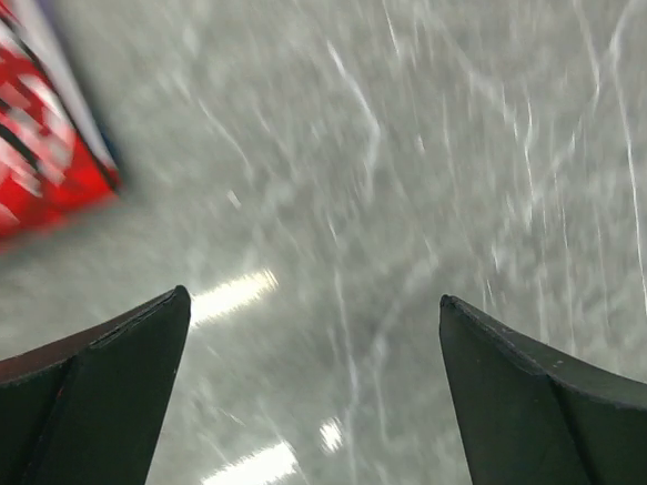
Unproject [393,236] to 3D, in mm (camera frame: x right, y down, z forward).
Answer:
(63, -5, 389)

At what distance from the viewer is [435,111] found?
409 millimetres

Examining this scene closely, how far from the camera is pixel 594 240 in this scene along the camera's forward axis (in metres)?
0.402

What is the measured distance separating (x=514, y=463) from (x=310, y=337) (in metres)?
0.291

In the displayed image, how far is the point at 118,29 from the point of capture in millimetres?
399

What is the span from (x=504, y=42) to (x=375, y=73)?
0.135 metres

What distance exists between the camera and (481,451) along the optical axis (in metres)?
0.108

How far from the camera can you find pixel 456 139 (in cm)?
40.7

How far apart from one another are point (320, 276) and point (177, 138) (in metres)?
0.177

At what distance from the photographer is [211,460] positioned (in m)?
0.352

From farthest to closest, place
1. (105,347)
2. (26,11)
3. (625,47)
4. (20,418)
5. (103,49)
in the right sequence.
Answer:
(625,47) > (103,49) > (26,11) > (105,347) > (20,418)

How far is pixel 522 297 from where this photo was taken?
15.32 inches

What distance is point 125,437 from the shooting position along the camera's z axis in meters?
0.105

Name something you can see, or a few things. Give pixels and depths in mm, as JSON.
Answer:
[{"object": "red t-shirt", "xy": [21, 172], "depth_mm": 307}]

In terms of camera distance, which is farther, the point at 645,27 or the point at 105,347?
the point at 645,27

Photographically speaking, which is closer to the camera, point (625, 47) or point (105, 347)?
point (105, 347)

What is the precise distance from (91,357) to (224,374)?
0.288 metres

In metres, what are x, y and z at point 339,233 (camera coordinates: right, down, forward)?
(0.014, -0.008, 0.386)
